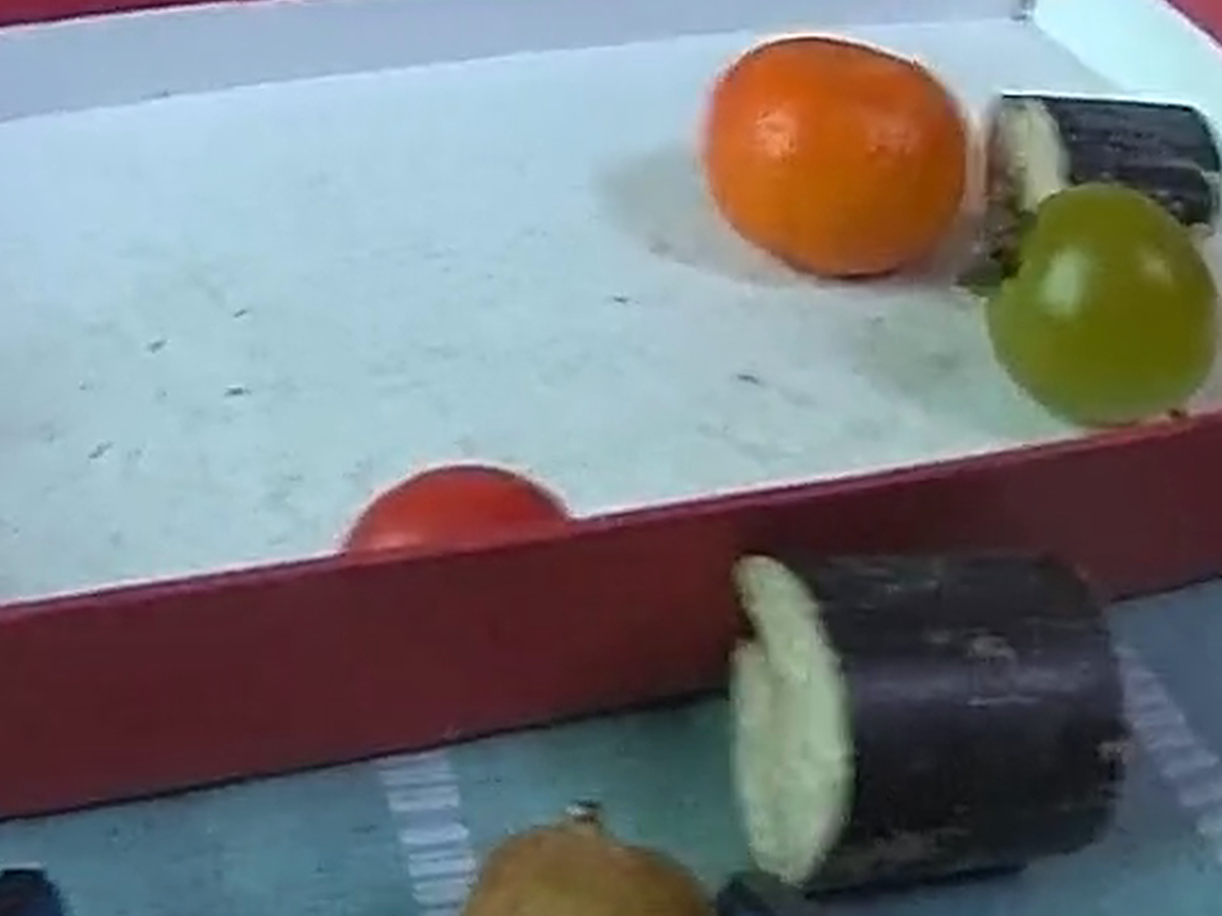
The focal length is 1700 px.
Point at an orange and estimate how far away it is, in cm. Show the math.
Position in the image: (839, 155)
Edge pixels: (703, 156), (966, 156)
Size in pixels = 966 − 703 = 263 px
Actual size ≈ 4.3 cm
Depth = focal length × actual size ÷ size in pixels = 1700 × 4.3 ÷ 263 = 27.8 cm
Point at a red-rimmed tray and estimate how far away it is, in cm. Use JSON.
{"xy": [96, 268], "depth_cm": 27.4}
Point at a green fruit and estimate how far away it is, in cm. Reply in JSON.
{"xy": [1102, 318], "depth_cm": 22.5}
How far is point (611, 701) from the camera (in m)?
0.189
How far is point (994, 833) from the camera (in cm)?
16.2
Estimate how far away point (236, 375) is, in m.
0.250
